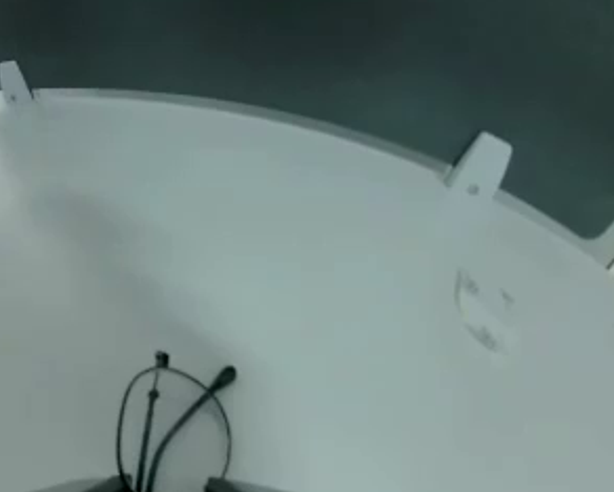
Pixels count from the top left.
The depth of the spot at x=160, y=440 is 10.0 cm.
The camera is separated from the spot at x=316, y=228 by 21.8 cm.
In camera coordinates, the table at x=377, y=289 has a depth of 19.5 cm.
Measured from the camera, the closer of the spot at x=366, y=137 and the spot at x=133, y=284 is the spot at x=133, y=284.
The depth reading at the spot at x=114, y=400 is 10.3 cm.
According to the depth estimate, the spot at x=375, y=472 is 12.1 cm from the camera.
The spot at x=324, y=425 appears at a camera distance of 12.8 cm.
